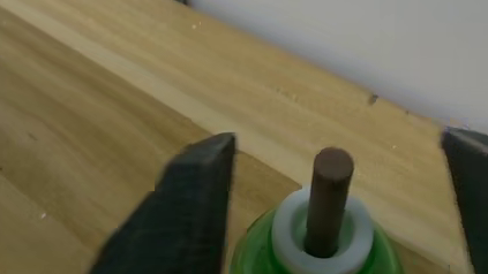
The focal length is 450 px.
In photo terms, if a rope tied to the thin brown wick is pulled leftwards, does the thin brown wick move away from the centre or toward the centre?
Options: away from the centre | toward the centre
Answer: toward the centre
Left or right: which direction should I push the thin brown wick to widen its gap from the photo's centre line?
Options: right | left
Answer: right
